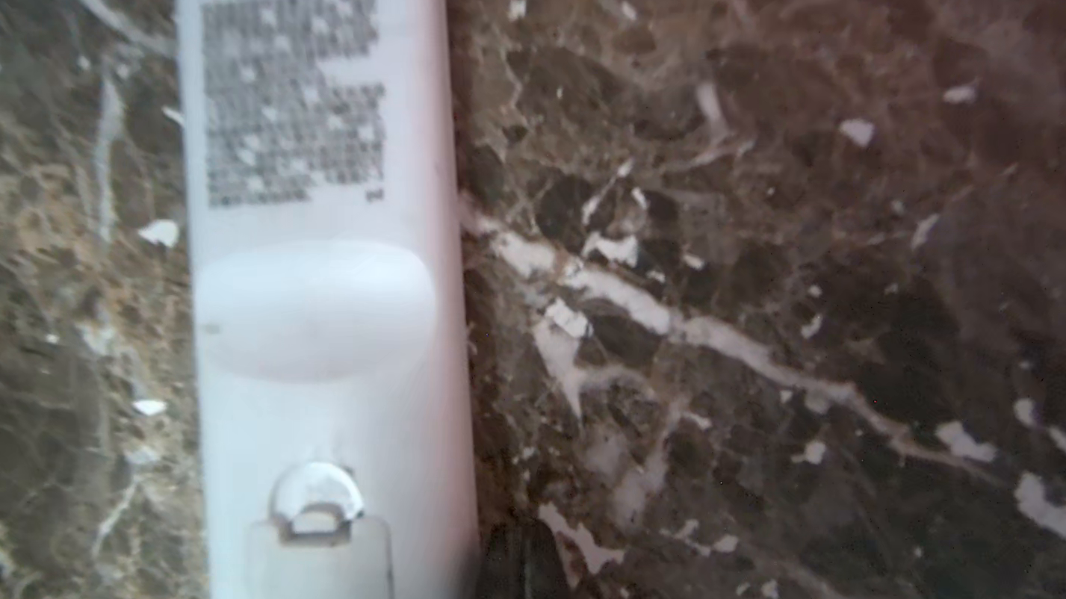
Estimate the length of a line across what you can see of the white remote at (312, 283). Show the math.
Physical span ~ 4.8 cm
Edges: (193, 290), (461, 275)
Span in the image = sqrt((461 - 193)**2 + (290 - 275)**2) = 268 px
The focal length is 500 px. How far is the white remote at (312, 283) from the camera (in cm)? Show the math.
Depth = focal length * physical span / span in the image = 500 * 4.8 / 268 = 9.0 cm
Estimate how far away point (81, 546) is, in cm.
11.0
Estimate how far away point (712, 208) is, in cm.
10.1
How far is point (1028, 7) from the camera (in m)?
0.097
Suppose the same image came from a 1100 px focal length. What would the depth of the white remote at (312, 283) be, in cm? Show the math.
Depth = focal length * physical span / span in the image = 1100 * 4.8 / 268 = 19.7 cm
